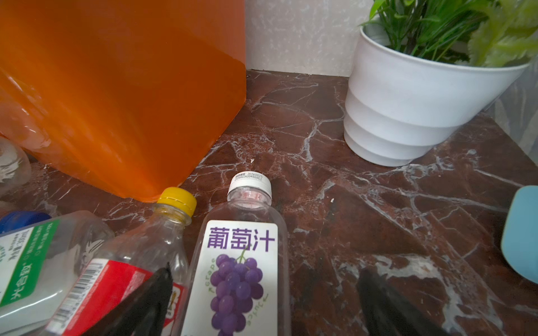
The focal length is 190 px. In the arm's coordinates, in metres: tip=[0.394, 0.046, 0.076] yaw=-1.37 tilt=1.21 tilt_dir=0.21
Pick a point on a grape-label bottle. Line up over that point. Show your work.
Grape-label bottle: at (238, 300)
Going straight down, the gripper lands at: (260, 291)
Gap right in the picture ~ -0.013 m
Gap up in the picture ~ -0.004 m
Picture right, in the arm's axes = (cos(yaw), sin(yaw)) = (cos(-1.37), sin(-1.37)) = (0.199, -0.980)
Picture up, in the arm's axes = (-sin(yaw), cos(yaw)) = (0.980, 0.199)
Move = gap right * picture right + gap up * picture up = -0.013 * (0.199, -0.980) + (-0.004) * (0.980, 0.199) = (-0.007, 0.012) m
Goal = tip + move = (0.394, 0.046) + (-0.007, 0.012) = (0.387, 0.058) m
Distance to move = sqrt((-0.007)**2 + 0.012**2) = 0.014 m
Already lined up (within 0.02 m)? 0.014 < 0.02, so yes
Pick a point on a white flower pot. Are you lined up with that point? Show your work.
White flower pot: at (412, 98)
Going straight down, the gripper lands at: (260, 291)
Gap right in the picture ~ 0.125 m
Gap up in the picture ~ 0.117 m
Picture right, in the arm's axes = (cos(yaw), sin(yaw)) = (cos(-1.37), sin(-1.37)) = (0.199, -0.980)
Picture up, in the arm's axes = (-sin(yaw), cos(yaw)) = (0.980, 0.199)
Move = gap right * picture right + gap up * picture up = 0.125 * (0.199, -0.980) + 0.117 * (0.980, 0.199) = (0.140, -0.099) m
Goal = tip + move = (0.394, 0.046) + (0.140, -0.099) = (0.534, -0.053) m
Distance to move = sqrt(0.140**2 + (-0.099)**2) = 0.171 m
Lined up (within 0.02 m)? 0.171 >= 0.02, so no
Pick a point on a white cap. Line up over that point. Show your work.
White cap: at (247, 179)
Going straight down, the gripper lands at: (260, 291)
Gap right in the picture ~ -0.011 m
Gap up in the picture ~ 0.079 m
Picture right, in the arm's axes = (cos(yaw), sin(yaw)) = (cos(-1.37), sin(-1.37)) = (0.199, -0.980)
Picture up, in the arm's axes = (-sin(yaw), cos(yaw)) = (0.980, 0.199)
Move = gap right * picture right + gap up * picture up = -0.011 * (0.199, -0.980) + 0.079 * (0.980, 0.199) = (0.075, 0.027) m
Goal = tip + move = (0.394, 0.046) + (0.075, 0.027) = (0.469, 0.073) m
Distance to move = sqrt(0.075**2 + 0.027**2) = 0.080 m
Already lined up (within 0.02 m)? 0.080 >= 0.02, so no
